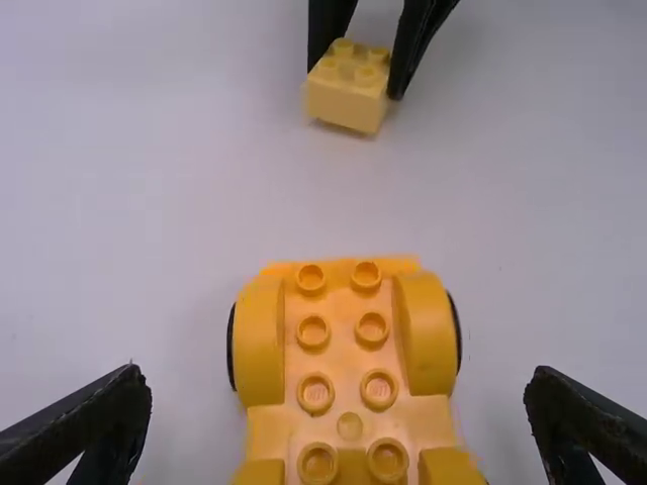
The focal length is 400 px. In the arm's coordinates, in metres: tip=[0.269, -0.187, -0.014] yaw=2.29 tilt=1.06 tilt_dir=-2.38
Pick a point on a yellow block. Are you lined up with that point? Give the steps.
Yellow block: at (347, 81)
Where the gripper would land if it went straight down: (335, 394)
Gap right in the picture: about 0.007 m
Gap up in the picture: about 0.122 m
Picture right, in the arm's axes = (cos(yaw), sin(yaw)) = (cos(2.29), sin(2.29)) = (-0.659, 0.752)
Picture up, in the arm's axes = (-sin(yaw), cos(yaw)) = (-0.752, -0.659)
Move = gap right * picture right + gap up * picture up = 0.007 * (-0.659, 0.752) + 0.122 * (-0.752, -0.659) = (-0.096, -0.075) m
New position = tip + move = (0.269, -0.187) + (-0.096, -0.075) = (0.173, -0.262) m
Length of the move = sqrt((-0.096)^2 + (-0.075)^2) = 0.122 m
Lined up (within 0.02 m)? 0.122 >= 0.02, so no
